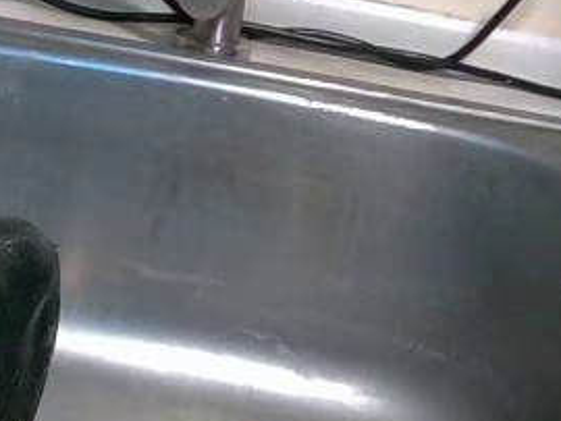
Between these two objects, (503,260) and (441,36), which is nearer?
(503,260)

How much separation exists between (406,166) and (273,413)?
16.1 centimetres

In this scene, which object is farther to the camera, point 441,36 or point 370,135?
point 441,36

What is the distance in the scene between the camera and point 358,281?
0.490 metres

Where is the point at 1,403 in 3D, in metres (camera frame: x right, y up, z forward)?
(-0.027, -0.018, 0.080)

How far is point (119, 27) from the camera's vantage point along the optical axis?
0.511 metres

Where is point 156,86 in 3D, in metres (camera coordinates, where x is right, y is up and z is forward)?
(-0.067, 0.068, 0.453)

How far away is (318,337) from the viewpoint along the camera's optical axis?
504 millimetres

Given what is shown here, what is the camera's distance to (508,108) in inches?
19.51

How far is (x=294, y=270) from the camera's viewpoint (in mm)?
490

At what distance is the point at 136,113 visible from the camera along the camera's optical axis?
0.456 meters

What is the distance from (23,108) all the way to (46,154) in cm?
2.8

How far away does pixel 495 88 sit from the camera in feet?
1.784

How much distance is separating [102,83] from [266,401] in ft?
0.669

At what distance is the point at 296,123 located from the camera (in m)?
0.461

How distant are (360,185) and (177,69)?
119 millimetres

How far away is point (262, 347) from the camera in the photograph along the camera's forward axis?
50.5 centimetres

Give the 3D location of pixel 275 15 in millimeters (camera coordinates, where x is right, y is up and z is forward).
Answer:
(-4, 125, 537)

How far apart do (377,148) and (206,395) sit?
0.172m

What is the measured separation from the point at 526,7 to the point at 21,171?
1.096 ft
